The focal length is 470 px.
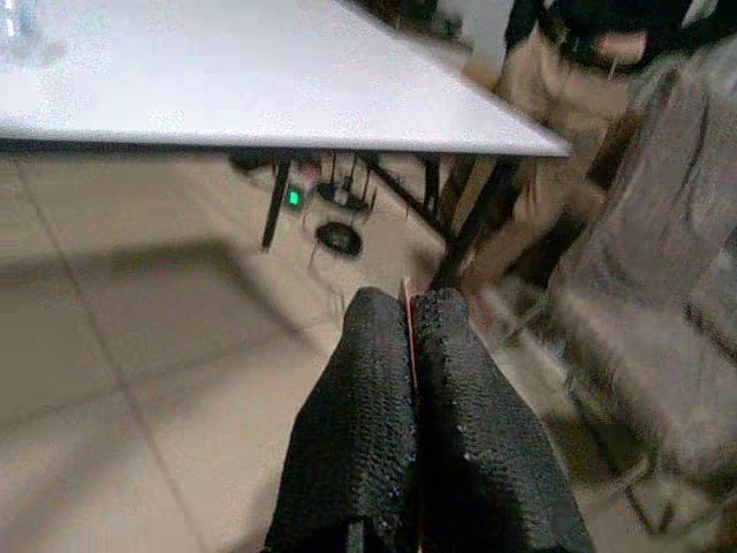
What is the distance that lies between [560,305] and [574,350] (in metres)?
0.10

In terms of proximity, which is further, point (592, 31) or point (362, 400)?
point (592, 31)

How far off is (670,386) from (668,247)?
355 millimetres

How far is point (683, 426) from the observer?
2.630 feet

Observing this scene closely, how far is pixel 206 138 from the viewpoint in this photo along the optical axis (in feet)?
1.19

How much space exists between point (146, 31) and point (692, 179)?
106.0 centimetres

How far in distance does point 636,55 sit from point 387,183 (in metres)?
0.71

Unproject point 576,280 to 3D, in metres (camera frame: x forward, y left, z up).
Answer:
(1.044, -0.462, -0.019)

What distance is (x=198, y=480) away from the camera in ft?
2.87

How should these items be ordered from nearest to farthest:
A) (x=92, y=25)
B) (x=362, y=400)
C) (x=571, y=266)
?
(x=362, y=400)
(x=92, y=25)
(x=571, y=266)

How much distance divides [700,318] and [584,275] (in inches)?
17.18

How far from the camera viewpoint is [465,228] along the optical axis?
85.2cm

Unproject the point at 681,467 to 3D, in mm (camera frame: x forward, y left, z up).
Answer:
(785, -523, -327)

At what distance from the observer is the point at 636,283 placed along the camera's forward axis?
43.07 inches

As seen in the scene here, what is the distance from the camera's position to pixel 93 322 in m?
1.04

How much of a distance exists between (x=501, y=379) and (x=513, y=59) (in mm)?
1319

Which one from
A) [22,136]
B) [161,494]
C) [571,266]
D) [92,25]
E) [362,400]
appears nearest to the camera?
[362,400]

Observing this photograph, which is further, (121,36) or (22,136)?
(121,36)

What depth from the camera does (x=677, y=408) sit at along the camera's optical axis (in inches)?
32.75

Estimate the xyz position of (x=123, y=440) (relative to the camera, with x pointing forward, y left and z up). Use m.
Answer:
(0.881, 0.462, -0.317)

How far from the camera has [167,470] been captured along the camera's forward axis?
2.851 feet

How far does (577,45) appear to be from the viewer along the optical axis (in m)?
1.15

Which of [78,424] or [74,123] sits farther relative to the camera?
[78,424]
